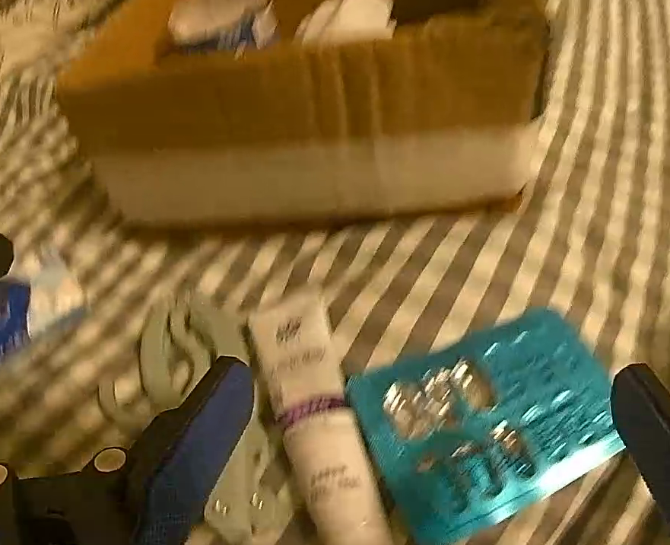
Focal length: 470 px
Input: For this image, determine the depth of the white tube. Reply in plain English.
Output: Somewhere near 5.9in.
Input: Range to the point at column 252, row 507? Reply in plain English.
Output: 5.7in or so.
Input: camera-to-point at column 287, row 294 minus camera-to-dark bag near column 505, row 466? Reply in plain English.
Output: I don't see any dark bag in this image.
Input: From where the camera stands, is the point at column 185, row 428 or the cardboard box near column 313, row 118 closer? Reply in plain English.
Output: It's the point at column 185, row 428.
Input: what depth is the point at column 373, row 140 at
Reply in plain English.
Output: 7.0in, roughly.
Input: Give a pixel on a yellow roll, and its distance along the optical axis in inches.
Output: I don't see any yellow roll in this image.
Input: how far away is the point at column 485, row 312 from the teal blister card near column 488, row 422
Reply in plain English.
Output: Looks like 1.9in.
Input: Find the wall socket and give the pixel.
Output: I can't see the wall socket here.
